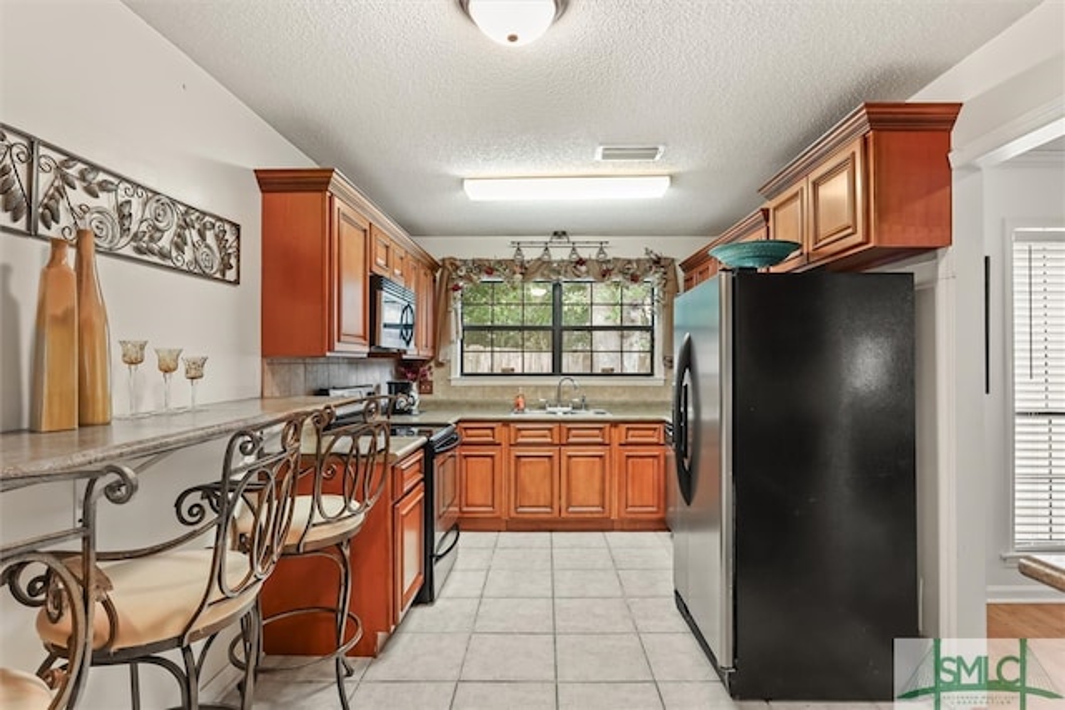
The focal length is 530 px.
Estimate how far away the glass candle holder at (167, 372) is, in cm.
176.7
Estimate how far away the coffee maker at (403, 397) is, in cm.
445.3
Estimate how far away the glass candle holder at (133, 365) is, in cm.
163.7
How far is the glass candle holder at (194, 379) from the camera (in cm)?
191.9
